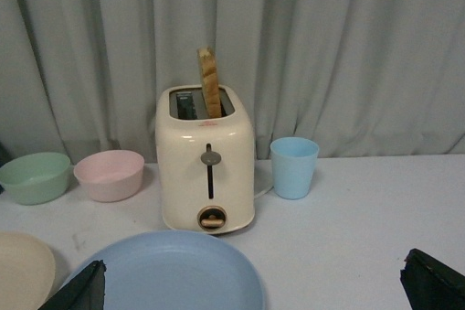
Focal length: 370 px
<question>Estimate how far the blue plate at [172, 309] sits to the left or right of the gripper tips. Round it. Reply in plain English.</question>
<answer>It's 5 centimetres to the left.</answer>
<question>wrist view, fingers at the blue plate at [172, 309], up or down? Reply in plain English.</question>
<answer>Should be down.</answer>
<question>Give the along-axis distance from the fingertip plane to the blue plate at [172, 309]. Round it. Reply in plain English.</question>
<answer>Approx. 20 centimetres.</answer>
